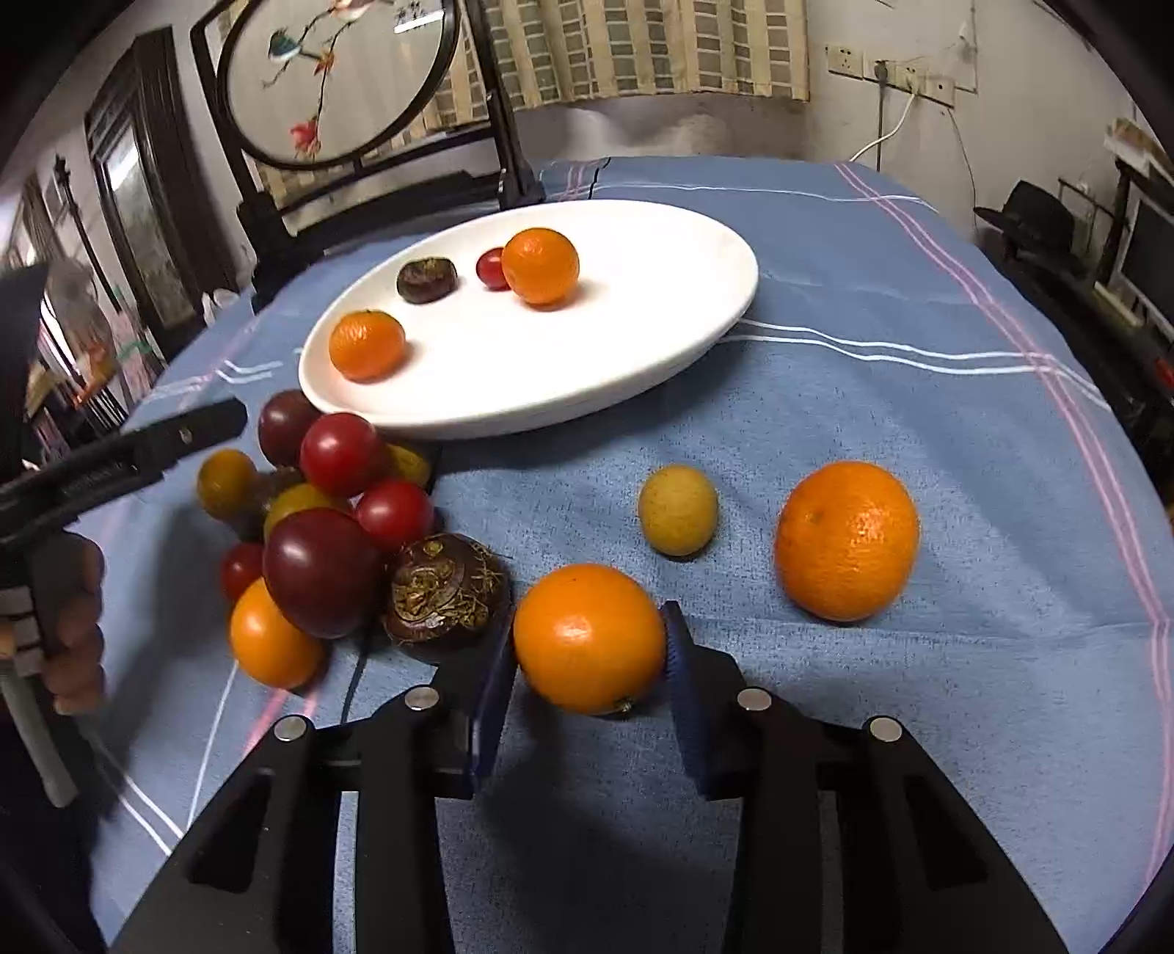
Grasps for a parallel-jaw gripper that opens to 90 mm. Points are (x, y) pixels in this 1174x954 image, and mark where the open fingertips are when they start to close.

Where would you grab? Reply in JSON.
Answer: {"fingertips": [[674, 452], [689, 602]]}

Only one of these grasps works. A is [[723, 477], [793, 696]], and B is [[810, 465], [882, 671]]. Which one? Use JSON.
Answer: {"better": "B", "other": "slips"}

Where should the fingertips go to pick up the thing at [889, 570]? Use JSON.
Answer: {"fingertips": [[746, 503], [919, 617]]}

